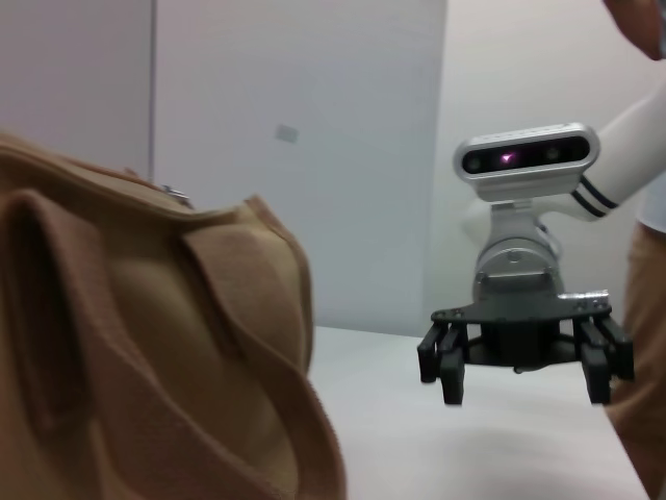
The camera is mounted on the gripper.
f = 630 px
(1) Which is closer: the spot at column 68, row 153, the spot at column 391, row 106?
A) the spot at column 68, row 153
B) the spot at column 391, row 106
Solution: A
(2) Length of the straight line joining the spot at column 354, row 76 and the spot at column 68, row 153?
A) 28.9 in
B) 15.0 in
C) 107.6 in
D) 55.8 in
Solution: B
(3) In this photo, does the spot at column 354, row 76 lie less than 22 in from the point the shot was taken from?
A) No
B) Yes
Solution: A
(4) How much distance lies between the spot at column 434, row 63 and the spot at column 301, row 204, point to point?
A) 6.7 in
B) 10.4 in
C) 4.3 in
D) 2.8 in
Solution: B
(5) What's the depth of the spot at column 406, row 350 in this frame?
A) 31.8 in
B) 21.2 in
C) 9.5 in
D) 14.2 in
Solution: A
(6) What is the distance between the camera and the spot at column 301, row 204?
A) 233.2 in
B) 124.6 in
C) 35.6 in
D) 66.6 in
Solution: C
